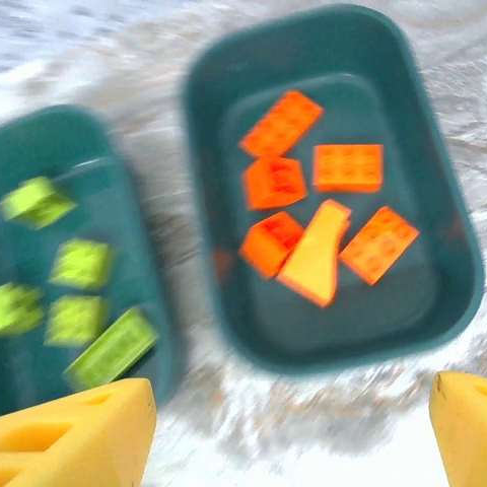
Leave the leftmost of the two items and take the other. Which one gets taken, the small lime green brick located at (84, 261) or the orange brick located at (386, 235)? The orange brick
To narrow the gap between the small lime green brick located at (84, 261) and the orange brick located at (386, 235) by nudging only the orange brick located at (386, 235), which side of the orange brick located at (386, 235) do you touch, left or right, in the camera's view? Right
